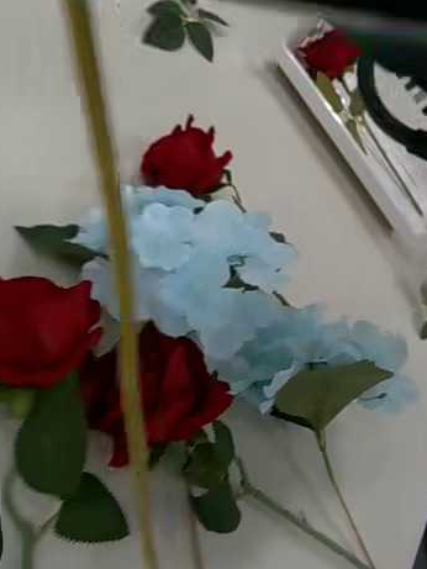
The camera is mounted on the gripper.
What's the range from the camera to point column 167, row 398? I'd say 11.6 in.
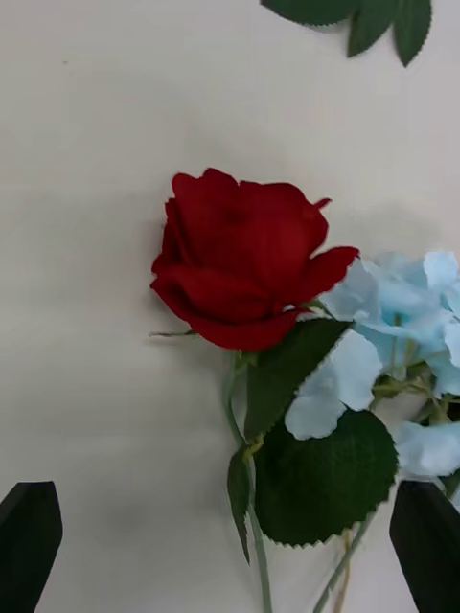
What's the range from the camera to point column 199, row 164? I'd say 7.6 in.
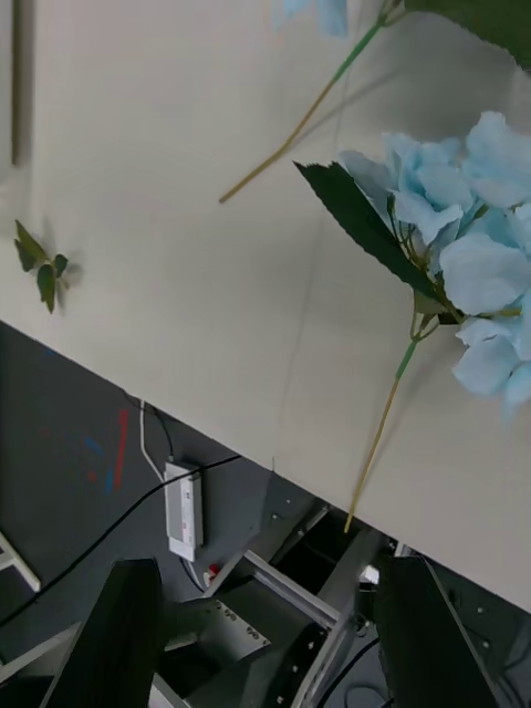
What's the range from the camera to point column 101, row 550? I'd say 80.4 in.
